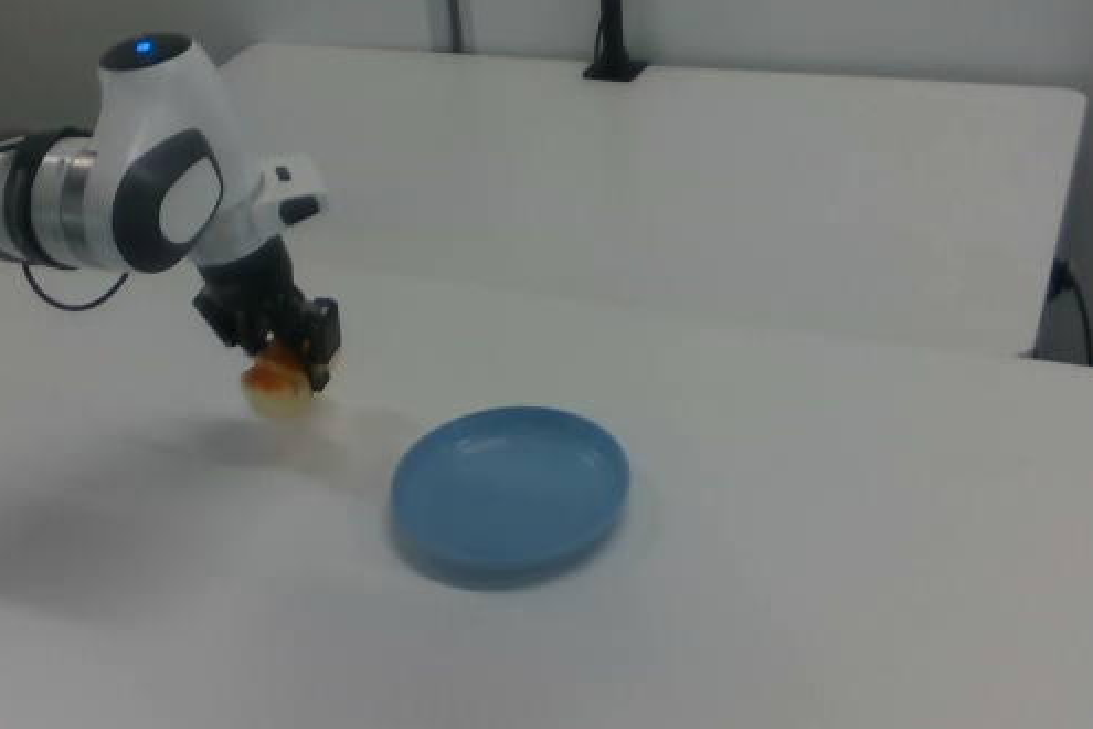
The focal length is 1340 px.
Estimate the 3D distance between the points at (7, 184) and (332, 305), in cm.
28.7
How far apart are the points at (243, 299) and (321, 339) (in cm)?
7.6
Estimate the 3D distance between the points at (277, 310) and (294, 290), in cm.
2.3
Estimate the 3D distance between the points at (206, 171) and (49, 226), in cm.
11.8
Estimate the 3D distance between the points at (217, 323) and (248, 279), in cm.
11.2
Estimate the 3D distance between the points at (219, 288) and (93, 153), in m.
0.187
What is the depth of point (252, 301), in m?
1.101
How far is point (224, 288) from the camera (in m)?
1.093
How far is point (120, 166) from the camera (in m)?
0.929
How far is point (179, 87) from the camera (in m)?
0.962
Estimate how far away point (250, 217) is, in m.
1.049
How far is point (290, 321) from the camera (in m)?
1.135
